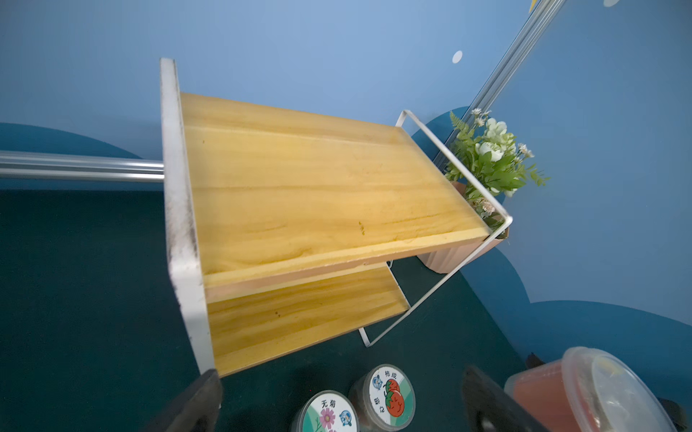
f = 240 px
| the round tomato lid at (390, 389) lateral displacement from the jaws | 7 centimeters right |
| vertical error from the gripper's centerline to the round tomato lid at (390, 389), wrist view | 28 centimeters down |
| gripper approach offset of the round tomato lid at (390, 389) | 17 centimeters |
